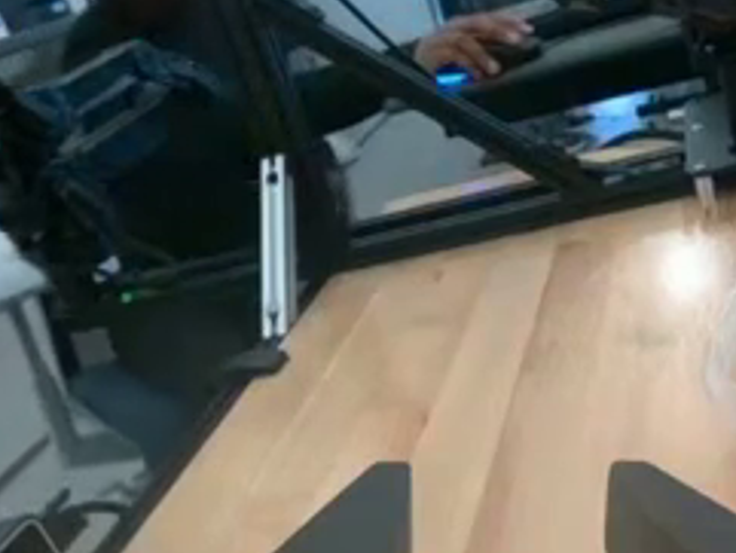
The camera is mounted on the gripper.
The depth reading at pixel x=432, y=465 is 48.8 cm.
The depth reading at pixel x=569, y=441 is 46.7 cm.
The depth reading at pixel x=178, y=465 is 58.6 cm.
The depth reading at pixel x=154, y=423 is 77.7 cm.
